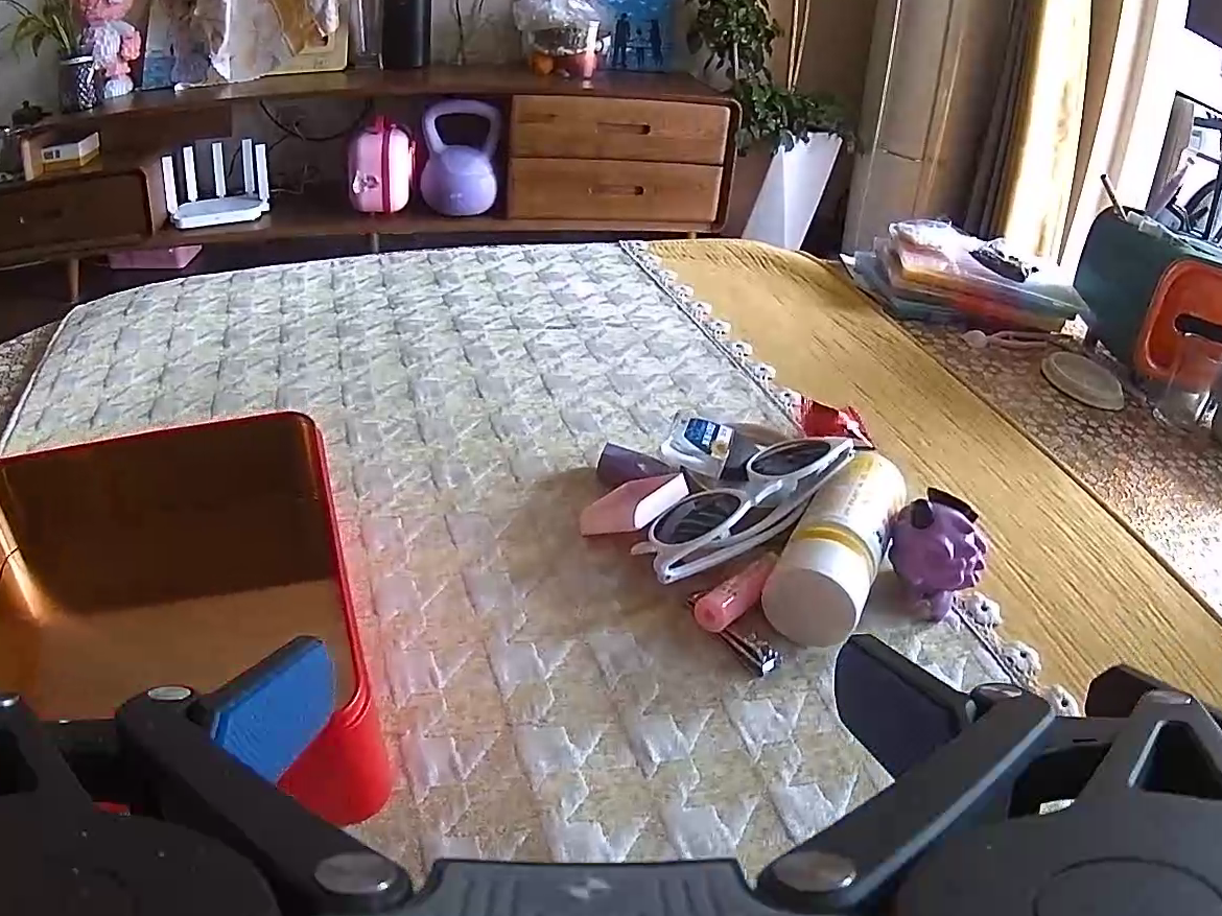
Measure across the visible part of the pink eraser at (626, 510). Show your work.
Real size ≈ 5.7 cm
Endpoints: (584, 536), (683, 476)
Size in the image = √((683 − 584)² + (536 − 476)²) = 116 px
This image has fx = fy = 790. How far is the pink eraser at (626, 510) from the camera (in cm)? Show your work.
Depth = focal length × real size ÷ size in the image = 790 × 5.7 ÷ 116 = 38.8 cm
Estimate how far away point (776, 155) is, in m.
1.703
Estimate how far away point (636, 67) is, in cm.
183.8
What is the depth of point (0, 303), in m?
1.565
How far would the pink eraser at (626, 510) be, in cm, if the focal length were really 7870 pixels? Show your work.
Depth = focal length × real size ÷ size in the image = 7870 × 5.7 ÷ 116 = 386.7 cm
